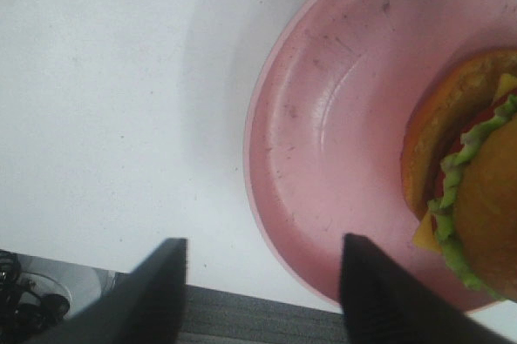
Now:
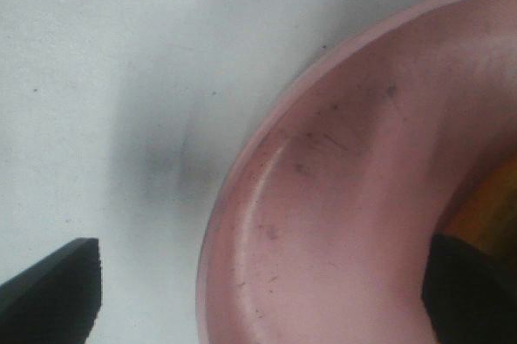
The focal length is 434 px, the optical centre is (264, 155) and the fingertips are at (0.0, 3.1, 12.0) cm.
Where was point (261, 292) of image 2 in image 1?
[282, 157]
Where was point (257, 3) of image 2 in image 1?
out of view
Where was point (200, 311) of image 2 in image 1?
[246, 164]
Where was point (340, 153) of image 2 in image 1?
[346, 53]
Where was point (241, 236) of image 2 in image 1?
[272, 111]
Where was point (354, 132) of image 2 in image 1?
[357, 38]
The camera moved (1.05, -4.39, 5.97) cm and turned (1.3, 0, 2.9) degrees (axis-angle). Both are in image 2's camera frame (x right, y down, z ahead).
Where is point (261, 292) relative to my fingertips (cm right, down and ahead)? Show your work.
Same point in image 1: (282, 157)
Lens distortion: small
With the camera's turn undone = (282, 157) rotated by (-1.3, 0, -2.9) degrees = (282, 166)
Parallax in y = 166 - 292 = -126 px
Pixels from centre = 166 - 155 = 11 px
Depth = (focal length × move down - pixels from centre × move ahead) / parallax = (434 × (-4.39) - 11 × 5.97) / (-126) = (-1905.26 - 65.67) / (-126) = -1970.93 / (-126) = 15.6 cm
Right of the camera = (x - centre x) × depth / focal length = (261 - 264) × 15.6 / 434 = -0.1 cm
Down from the camera = (y - centre y) × depth / focal length = (292 - 155) × 15.6 / 434 = 4.9 cm
From the fingertips = (right, down, depth) - fingertips = (-0.1, 4.9, 15.6) - (0.0, 3.1, 12.0) = (-0.1, 1.8, 3.6) cm
Between the fingers? no
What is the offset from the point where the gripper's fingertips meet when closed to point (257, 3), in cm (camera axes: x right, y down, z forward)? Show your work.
Same point in image 1: out of view, so can't triangulate
Estimated depth ≈ 12.5 cm
Right of the camera = (x - centre x) × depth / focal length = (257 - 264) × 12.5 / 434 = -0.2 cm
Down from the camera = (y - centre y) × depth / focal length = (3 - 155) × 12.5 / 434 = -4.4 cm
From the fingertips = (right, down, depth) - fingertips = (-0.2, -4.4, 12.5) - (0.0, 3.1, 12.0) = (-0.2, -7.5, 0.5) cm
Between the fingers? no
